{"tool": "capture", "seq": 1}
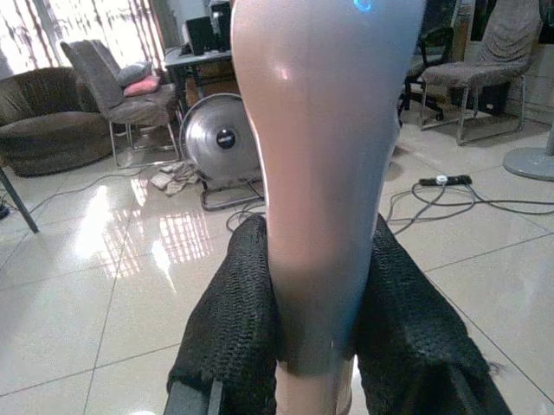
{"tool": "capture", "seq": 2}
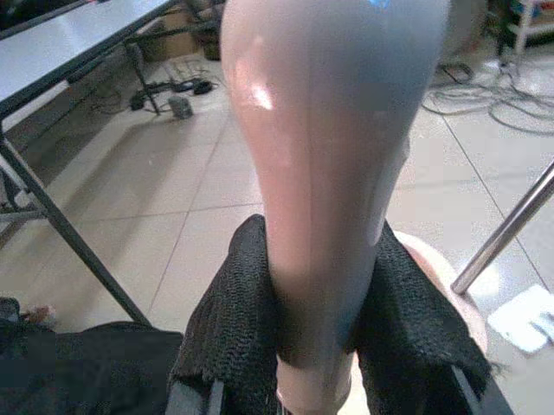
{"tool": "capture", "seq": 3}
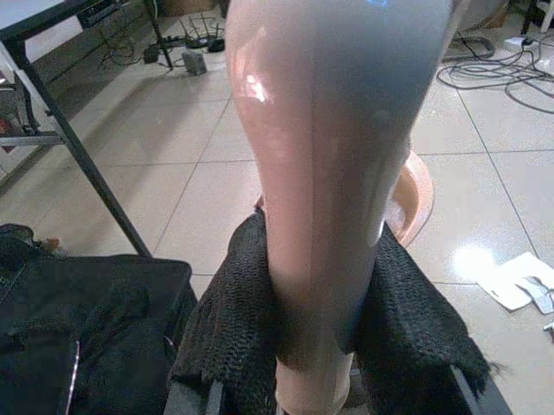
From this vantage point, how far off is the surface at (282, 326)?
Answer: Its depth is about 0.07 metres.
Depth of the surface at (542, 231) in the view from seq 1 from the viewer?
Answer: The surface at (542, 231) in the view from seq 1 sits about 1.22 metres away.
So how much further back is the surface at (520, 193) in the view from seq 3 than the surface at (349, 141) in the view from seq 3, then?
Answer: About 0.96 metres further away.
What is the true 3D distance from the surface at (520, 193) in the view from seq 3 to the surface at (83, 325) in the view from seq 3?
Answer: Approximately 1.15 metres.
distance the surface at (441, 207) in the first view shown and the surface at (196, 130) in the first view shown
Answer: About 1.10 metres apart.
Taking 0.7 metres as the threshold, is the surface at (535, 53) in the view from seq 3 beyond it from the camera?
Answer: Yep
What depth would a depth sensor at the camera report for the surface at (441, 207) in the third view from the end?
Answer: 1.43 metres.
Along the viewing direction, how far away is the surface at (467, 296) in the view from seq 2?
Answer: I'd say 0.43 metres.
